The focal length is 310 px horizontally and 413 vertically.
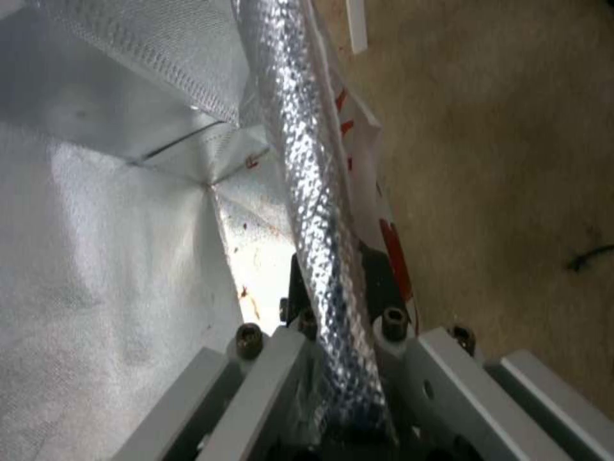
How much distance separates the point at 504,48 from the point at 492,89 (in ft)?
0.348

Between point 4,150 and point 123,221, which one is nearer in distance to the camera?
point 4,150

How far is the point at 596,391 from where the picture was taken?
22.26 inches

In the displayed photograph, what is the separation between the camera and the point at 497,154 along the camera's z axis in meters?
0.766

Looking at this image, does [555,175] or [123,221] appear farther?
[555,175]

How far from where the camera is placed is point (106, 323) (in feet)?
0.713

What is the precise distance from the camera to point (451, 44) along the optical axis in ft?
2.983

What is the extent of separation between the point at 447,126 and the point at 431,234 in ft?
0.795

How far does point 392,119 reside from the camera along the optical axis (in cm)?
90.1

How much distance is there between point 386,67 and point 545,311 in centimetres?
65.3

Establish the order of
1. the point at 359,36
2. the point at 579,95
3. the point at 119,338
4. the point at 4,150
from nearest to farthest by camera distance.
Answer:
the point at 4,150 < the point at 119,338 < the point at 579,95 < the point at 359,36

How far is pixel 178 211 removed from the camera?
0.931ft

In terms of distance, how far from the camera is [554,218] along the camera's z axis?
0.679 m

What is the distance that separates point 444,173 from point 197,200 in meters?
0.674

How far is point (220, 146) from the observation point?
0.276 meters

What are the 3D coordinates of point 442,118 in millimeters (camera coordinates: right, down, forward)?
(362, -229, 847)

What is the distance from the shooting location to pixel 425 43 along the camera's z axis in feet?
3.095

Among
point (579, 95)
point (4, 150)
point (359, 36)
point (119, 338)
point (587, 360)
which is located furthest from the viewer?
point (359, 36)

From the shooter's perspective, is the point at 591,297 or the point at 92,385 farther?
the point at 591,297

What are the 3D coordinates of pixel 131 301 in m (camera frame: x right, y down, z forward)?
(-0.138, 0.041, 0.237)

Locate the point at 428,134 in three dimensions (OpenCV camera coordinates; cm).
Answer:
(32.3, -19.6, 84.6)

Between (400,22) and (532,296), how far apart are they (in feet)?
2.380
